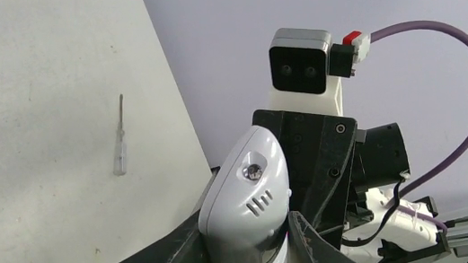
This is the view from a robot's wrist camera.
Laterally, the thin white stick at pixel (119, 135) lies away from the gripper tips by 0.21m to the left.
The approach-axis offset between the TCP and the thin white stick at pixel (119, 135) is 0.28m.
